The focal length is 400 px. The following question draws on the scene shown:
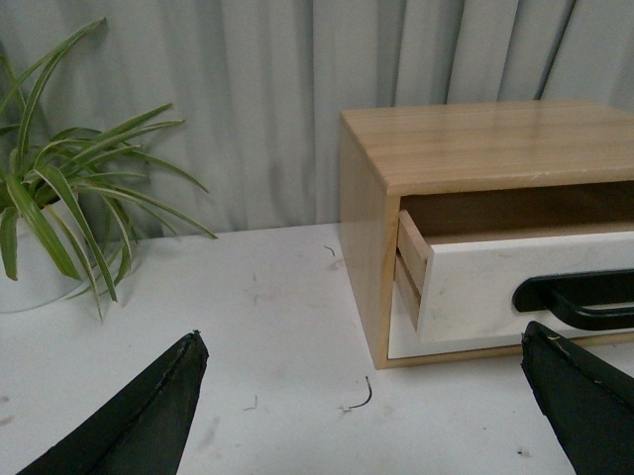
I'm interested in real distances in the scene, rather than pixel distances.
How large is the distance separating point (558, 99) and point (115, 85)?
2.011ft

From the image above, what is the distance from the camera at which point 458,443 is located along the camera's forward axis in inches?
13.10

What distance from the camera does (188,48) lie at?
50.5 centimetres

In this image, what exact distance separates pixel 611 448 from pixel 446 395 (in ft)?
1.076

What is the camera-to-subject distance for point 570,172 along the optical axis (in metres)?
0.309

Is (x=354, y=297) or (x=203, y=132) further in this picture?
(x=203, y=132)

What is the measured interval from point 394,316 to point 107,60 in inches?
18.60

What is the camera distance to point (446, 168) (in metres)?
0.321

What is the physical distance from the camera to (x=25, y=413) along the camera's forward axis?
371 millimetres

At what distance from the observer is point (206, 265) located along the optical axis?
582 mm

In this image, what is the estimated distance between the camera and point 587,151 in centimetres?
35.2

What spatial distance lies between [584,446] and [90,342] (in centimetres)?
48.9

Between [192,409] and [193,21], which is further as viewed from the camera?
[193,21]

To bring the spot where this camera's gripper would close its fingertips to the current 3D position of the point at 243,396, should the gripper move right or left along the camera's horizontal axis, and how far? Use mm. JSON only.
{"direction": "left", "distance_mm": 80}

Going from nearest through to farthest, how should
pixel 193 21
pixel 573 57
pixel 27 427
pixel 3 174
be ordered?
pixel 27 427 < pixel 3 174 < pixel 193 21 < pixel 573 57

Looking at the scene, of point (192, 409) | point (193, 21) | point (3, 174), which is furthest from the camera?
point (193, 21)

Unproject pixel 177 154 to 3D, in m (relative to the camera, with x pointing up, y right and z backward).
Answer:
(0.128, -0.202, -0.573)

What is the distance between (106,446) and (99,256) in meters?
0.439

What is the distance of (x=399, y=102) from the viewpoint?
0.566 meters

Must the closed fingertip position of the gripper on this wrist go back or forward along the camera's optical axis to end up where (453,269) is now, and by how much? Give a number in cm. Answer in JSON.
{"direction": "forward", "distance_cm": 14.4}

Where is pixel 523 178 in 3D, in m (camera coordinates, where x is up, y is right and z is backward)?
(0.050, 0.160, -0.305)

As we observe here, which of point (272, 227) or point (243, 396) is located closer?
point (243, 396)

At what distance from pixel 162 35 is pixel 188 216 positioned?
26.0cm

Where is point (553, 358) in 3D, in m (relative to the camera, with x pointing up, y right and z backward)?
(-0.026, 0.052, -0.086)

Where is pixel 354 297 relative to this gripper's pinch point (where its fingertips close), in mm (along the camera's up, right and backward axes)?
(-49, 39, -408)

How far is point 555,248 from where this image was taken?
0.244 metres

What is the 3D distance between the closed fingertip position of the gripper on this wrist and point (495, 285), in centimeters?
18.7
